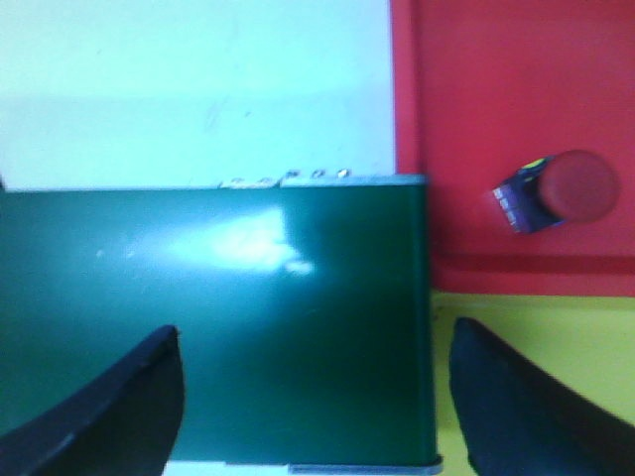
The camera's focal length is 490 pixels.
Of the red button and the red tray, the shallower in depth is the red button.
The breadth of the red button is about 1.5 inches.
